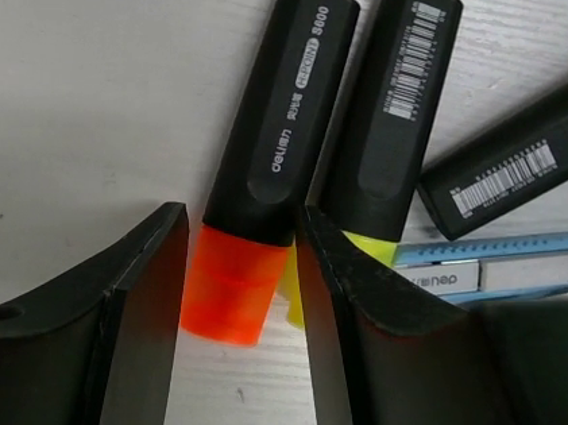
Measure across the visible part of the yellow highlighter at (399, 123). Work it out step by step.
Actual size ≈ 2.5 cm
Endpoints: (347, 108), (430, 133)
Size in pixels = sqrt((430 - 347)^2 + (133 - 108)^2) = 87 px
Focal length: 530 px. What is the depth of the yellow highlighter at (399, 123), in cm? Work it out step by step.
Depth = focal length * actual size / size in pixels = 530 * 2.5 / 87 = 15.2 cm
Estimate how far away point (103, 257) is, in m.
0.102
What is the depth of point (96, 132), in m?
0.155
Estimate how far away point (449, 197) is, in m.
0.157
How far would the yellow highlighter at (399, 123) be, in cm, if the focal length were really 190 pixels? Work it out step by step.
Depth = focal length * actual size / size in pixels = 190 * 2.5 / 87 = 5.5 cm
